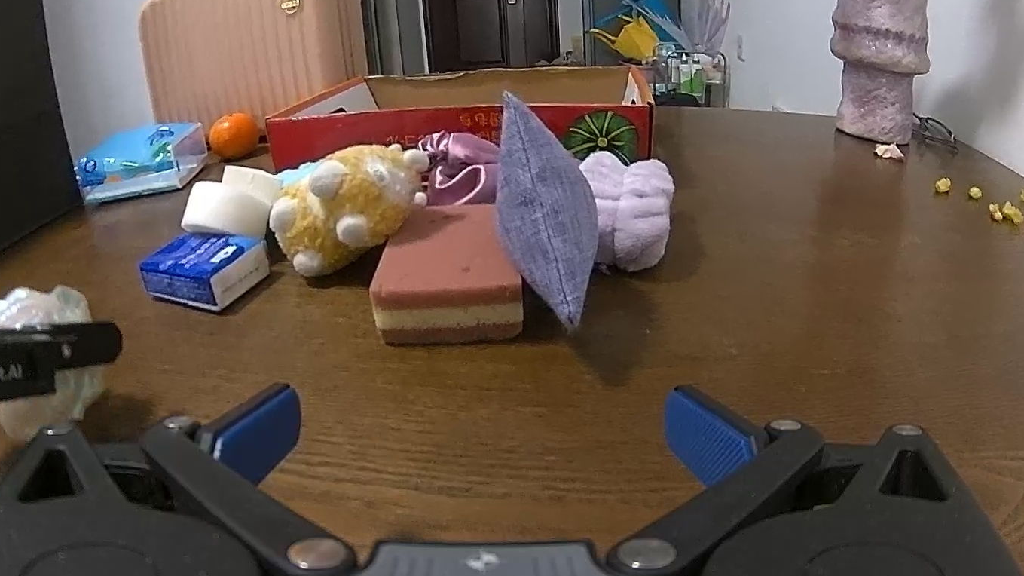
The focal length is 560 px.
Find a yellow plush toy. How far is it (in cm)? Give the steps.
Position in the image: (363, 191)
Edges: (327, 157), (379, 244)
Apparent span = sqrt((379 - 327)**2 + (244 - 157)**2) = 101 px
Physical span ~ 5.4 cm
Depth = focal length * physical span / apparent span = 560 * 5.4 / 101 = 29.9 cm
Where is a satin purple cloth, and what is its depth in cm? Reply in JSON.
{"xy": [464, 173], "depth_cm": 35.0}
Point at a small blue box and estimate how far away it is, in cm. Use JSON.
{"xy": [204, 272], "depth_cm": 29.7}
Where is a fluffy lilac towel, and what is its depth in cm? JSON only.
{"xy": [635, 194], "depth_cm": 30.7}
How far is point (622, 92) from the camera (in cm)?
60.6
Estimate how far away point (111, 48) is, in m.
2.851
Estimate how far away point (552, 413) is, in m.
0.219
